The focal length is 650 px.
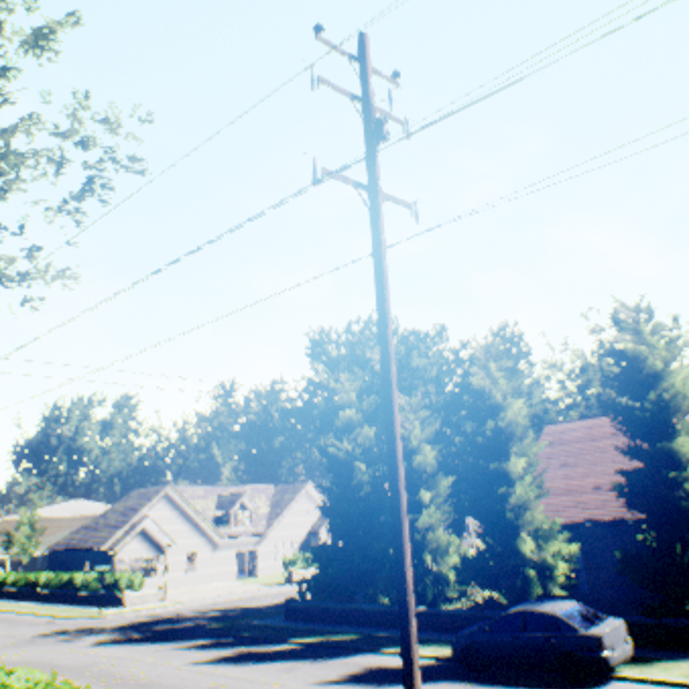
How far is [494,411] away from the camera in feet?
88.1

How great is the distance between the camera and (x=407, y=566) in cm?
883

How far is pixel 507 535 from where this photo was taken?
25.9 meters

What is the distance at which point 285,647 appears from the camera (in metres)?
26.3

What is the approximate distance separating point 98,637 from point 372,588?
12.7 metres

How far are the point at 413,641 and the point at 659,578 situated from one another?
50.6ft

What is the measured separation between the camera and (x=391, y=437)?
30.1 feet

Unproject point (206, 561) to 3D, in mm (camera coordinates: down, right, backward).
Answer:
(17420, -11308, -59182)

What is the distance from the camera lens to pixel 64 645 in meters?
30.9

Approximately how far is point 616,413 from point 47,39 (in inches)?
869

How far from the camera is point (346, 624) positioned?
29602 millimetres

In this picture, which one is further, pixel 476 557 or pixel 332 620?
pixel 332 620

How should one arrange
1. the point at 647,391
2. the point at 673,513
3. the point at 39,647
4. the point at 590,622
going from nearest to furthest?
the point at 590,622, the point at 673,513, the point at 647,391, the point at 39,647

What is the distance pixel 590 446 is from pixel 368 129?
78.4 ft

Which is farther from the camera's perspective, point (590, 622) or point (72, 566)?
point (72, 566)

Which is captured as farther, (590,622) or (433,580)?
(433,580)

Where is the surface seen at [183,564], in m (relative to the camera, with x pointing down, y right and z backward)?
(17.13, -12.84, -57.77)

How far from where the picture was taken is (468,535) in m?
84.0

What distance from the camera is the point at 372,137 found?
10.3 meters

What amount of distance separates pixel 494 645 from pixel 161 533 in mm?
40589

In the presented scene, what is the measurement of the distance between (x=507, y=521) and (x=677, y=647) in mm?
6764

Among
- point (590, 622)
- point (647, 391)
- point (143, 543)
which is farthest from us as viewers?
point (143, 543)

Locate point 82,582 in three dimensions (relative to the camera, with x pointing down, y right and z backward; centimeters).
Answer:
(1575, -1792, -4957)
